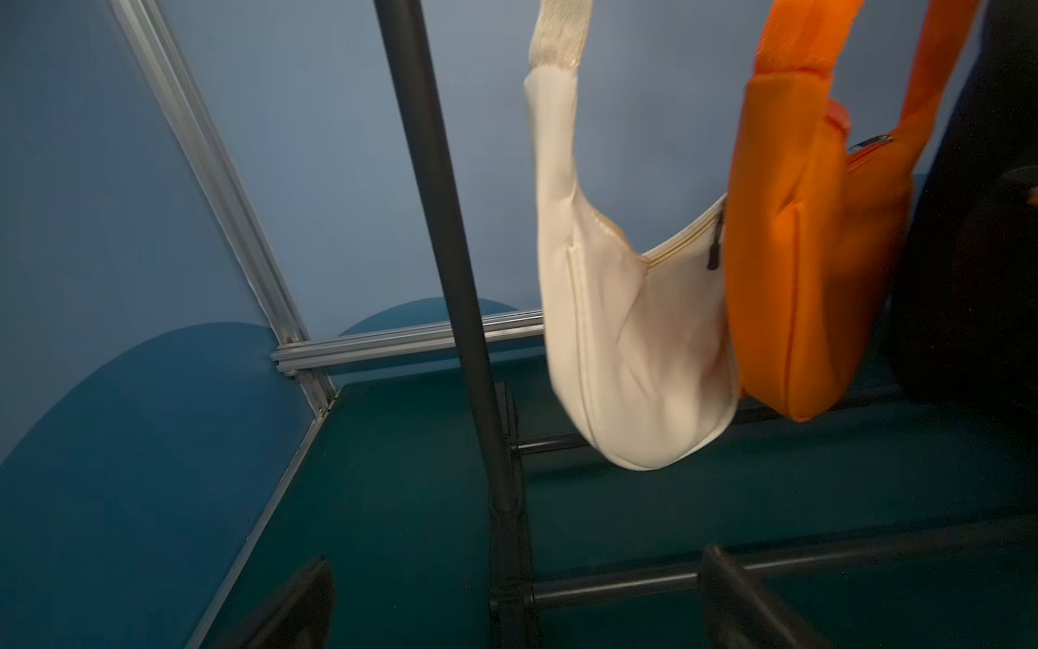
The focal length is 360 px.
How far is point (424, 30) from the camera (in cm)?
16.0
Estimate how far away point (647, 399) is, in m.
0.216
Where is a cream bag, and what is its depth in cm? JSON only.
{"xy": [643, 370], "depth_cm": 22.2}
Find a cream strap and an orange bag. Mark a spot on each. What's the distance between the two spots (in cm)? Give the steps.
Cream strap: at (560, 32), depth ≈ 12.9 cm
Orange bag: at (816, 212), depth ≈ 14.7 cm
Gap across the image ≈ 11.9 cm
Depth gap = 14.7 − 12.9 = 1.8 cm
Total distance = √(gap across the image² + depth gap²) = √(11.9² + 1.8²) = 12.0 cm
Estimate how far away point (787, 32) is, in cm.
11.6
